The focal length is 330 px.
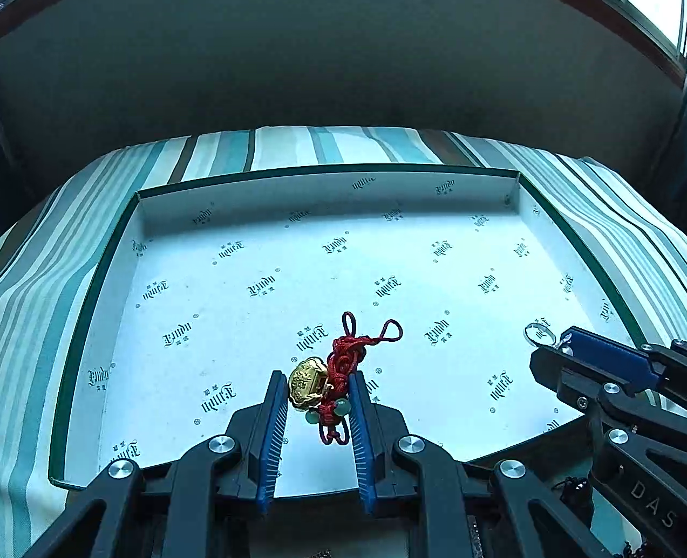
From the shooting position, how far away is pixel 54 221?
0.279 meters

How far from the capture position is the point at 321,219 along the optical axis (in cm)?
24.9

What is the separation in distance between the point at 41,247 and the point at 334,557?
15.12 inches

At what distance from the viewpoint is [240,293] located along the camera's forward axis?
197mm

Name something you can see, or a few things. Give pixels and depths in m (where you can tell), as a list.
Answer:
- shallow white box (92, 303): 0.147 m
- red knotted cord (341, 365)

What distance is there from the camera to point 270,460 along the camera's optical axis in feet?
0.244

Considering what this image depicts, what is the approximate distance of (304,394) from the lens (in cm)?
11.4

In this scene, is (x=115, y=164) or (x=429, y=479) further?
(x=115, y=164)

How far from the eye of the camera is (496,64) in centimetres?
56.6

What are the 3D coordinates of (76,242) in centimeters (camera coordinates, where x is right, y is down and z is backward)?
(-25.9, -4.1, -24.6)

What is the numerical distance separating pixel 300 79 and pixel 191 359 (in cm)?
58.7

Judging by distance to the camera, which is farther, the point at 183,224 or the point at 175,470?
the point at 183,224

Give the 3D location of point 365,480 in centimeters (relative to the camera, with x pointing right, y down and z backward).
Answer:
(0.6, 4.7, -6.7)

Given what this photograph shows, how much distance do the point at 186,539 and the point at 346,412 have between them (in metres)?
0.076

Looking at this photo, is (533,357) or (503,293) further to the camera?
(503,293)

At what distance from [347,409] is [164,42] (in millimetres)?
676

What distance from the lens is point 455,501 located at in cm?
5.5

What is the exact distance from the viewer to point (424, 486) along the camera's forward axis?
61 millimetres
